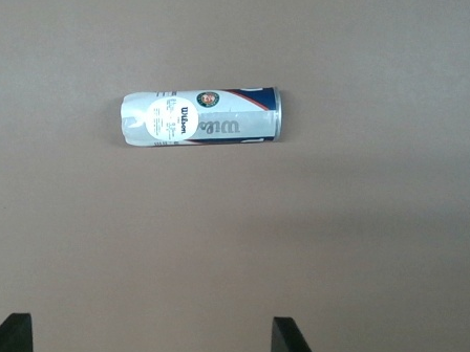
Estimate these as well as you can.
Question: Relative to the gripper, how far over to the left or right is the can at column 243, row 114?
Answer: Seen from the wrist camera, the can at column 243, row 114 is offset from the fingertips by 3.7in to the right.

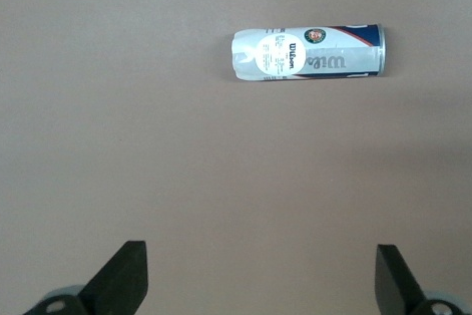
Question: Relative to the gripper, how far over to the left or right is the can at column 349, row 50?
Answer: Seen from the wrist camera, the can at column 349, row 50 is offset from the fingertips by 3.7in to the right.

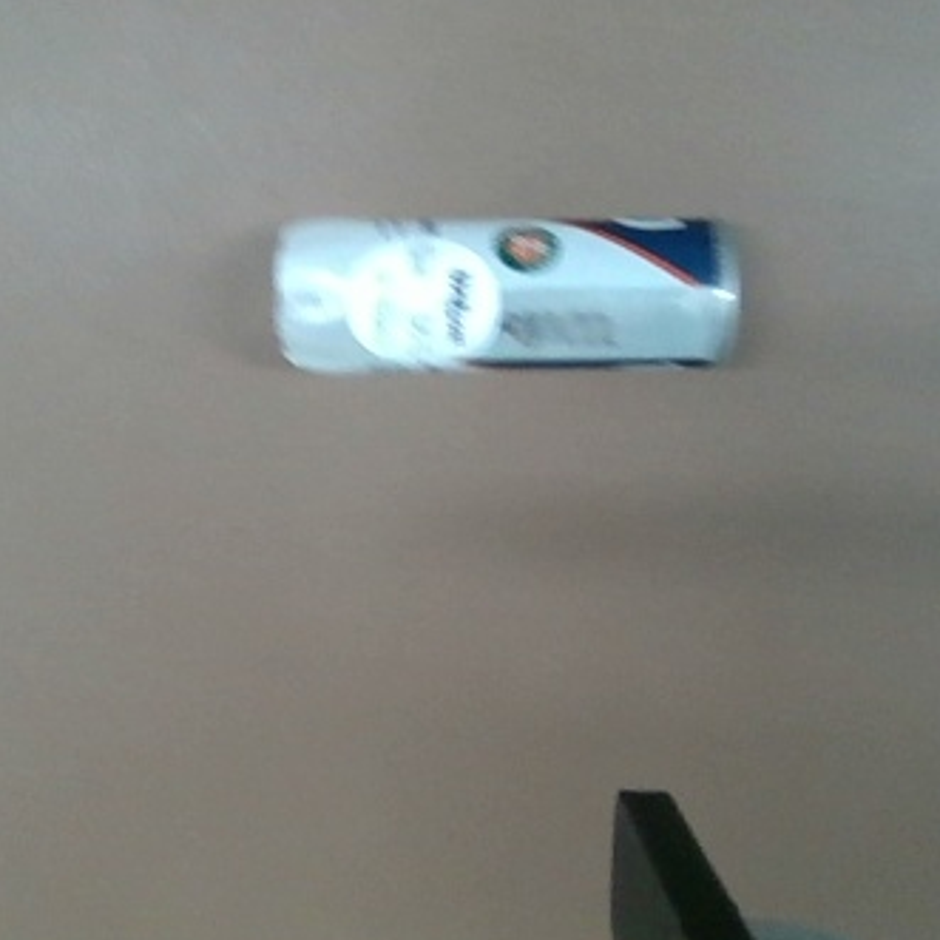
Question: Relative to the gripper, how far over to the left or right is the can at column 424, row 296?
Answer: Seen from the wrist camera, the can at column 424, row 296 is offset from the fingertips by 1.5in to the right.

